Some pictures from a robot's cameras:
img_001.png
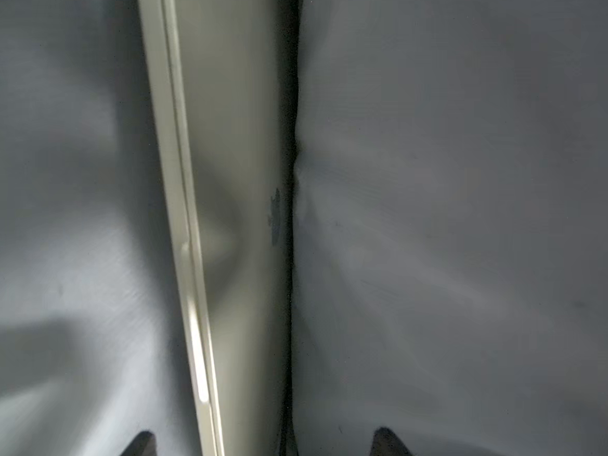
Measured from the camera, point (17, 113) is 6.8 centimeters away.
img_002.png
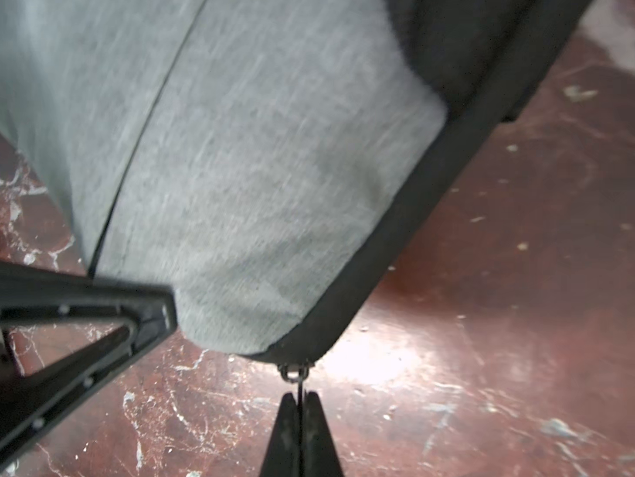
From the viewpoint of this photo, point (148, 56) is 7.9 centimeters away.
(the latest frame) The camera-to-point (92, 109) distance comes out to 8.7 centimeters.
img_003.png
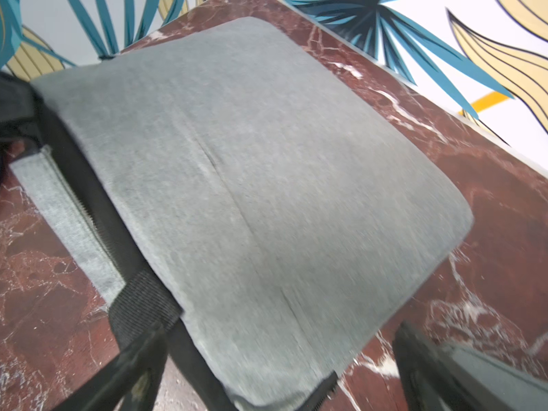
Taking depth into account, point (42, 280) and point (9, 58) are 32.2 centimeters apart.
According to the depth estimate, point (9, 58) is 34.6 centimeters from the camera.
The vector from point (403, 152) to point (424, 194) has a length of 5.2 centimeters.
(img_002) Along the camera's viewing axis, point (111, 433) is 20.1 centimeters out.
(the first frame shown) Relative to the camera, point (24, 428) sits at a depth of 8.0 centimeters.
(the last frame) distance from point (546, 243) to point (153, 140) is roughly 43.0 centimeters
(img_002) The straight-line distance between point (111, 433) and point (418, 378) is 21.8 centimeters.
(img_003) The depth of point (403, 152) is 27.1 centimeters.
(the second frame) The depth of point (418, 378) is 13.3 centimeters.
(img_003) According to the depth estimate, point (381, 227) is 23.5 centimeters from the camera.
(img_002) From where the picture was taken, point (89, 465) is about 21.5 centimeters away.
